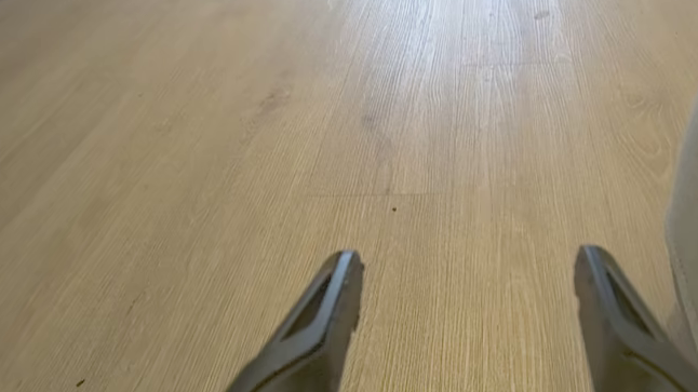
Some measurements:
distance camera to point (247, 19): 112.9 cm
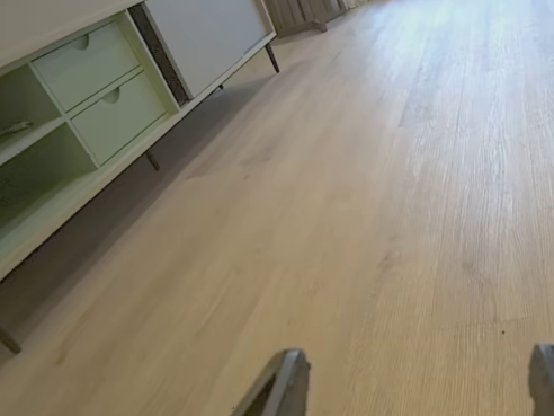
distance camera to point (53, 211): 153.7 cm
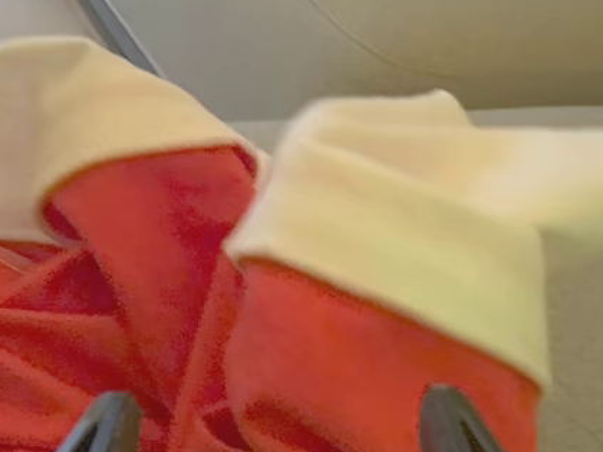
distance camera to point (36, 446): 15.9 cm
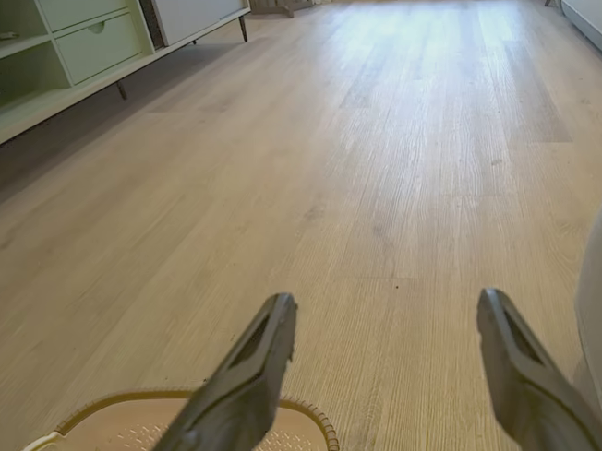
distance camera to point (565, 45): 195.7 cm
